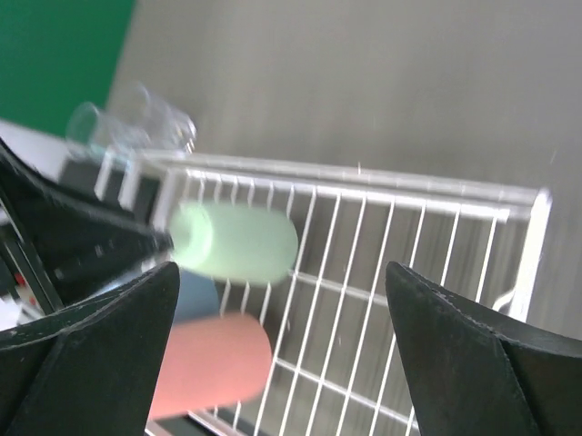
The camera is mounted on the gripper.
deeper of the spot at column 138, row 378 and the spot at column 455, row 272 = spot at column 455, row 272
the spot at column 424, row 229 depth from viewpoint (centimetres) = 33
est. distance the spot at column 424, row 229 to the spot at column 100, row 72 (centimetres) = 65
